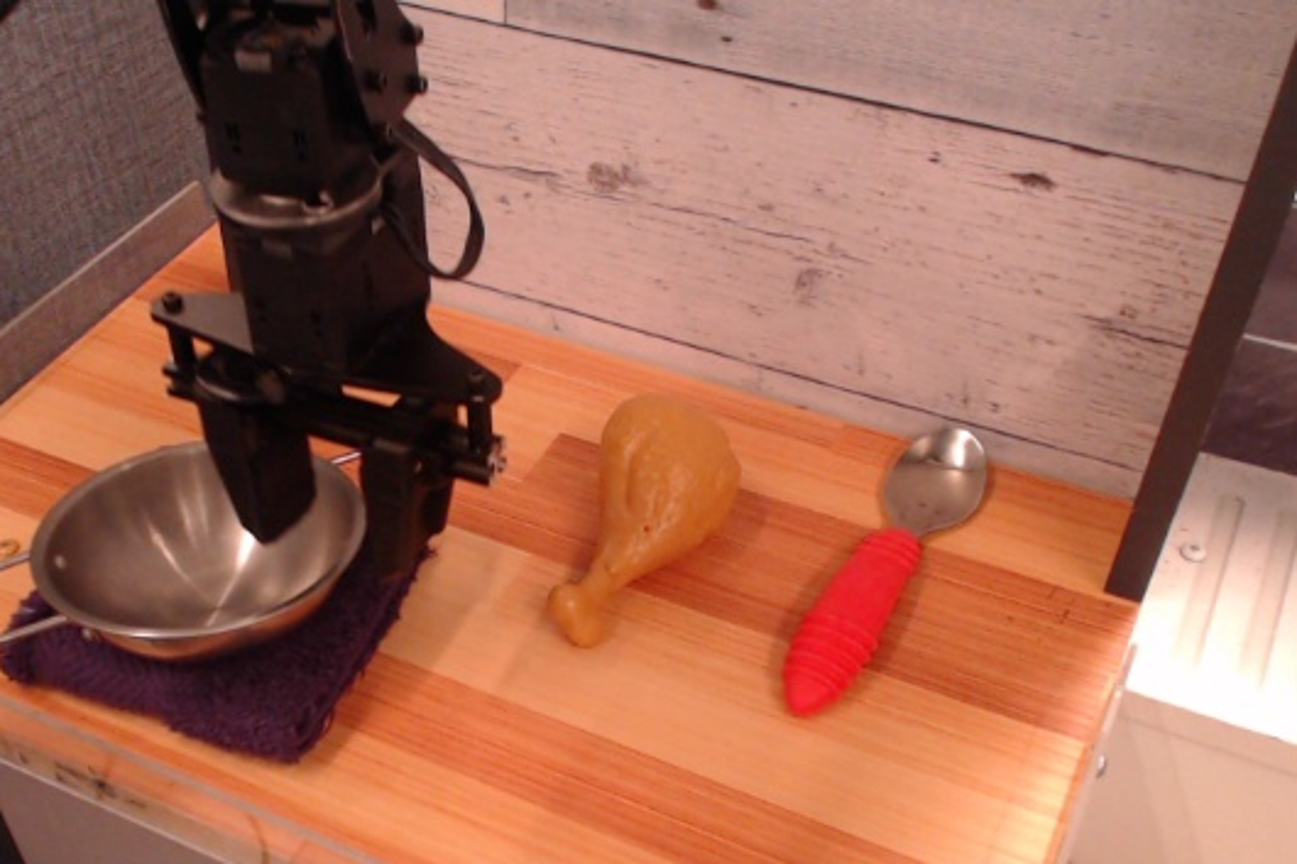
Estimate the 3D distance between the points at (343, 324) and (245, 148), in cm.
4.8
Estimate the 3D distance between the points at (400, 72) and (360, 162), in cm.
2.3
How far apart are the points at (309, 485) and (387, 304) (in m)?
0.076
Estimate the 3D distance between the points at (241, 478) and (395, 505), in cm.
5.2
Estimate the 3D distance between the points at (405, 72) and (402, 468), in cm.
9.6
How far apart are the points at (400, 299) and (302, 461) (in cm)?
6.7
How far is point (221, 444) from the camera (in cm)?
40.6
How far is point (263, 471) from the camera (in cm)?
41.6
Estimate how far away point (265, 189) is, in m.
0.347
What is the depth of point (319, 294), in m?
0.360
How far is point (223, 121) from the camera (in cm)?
33.9
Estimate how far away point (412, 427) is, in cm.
38.0
